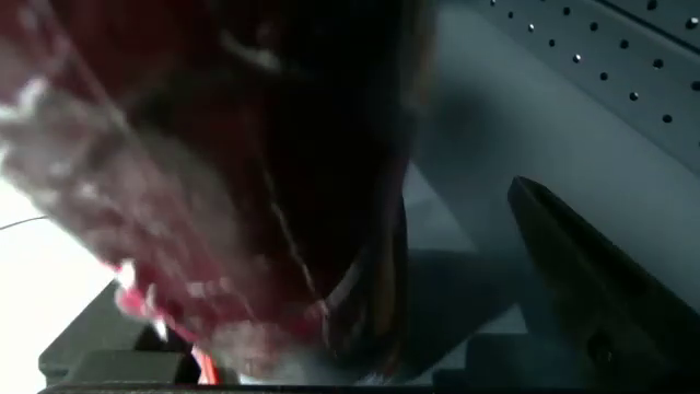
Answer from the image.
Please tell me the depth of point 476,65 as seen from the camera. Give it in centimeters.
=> about 27.2 centimeters
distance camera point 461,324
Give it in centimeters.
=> about 17.1 centimeters
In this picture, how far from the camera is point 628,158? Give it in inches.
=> about 8.5 inches
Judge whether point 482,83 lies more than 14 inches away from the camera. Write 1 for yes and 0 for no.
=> 0
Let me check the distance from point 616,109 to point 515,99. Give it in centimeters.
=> about 5.8 centimeters
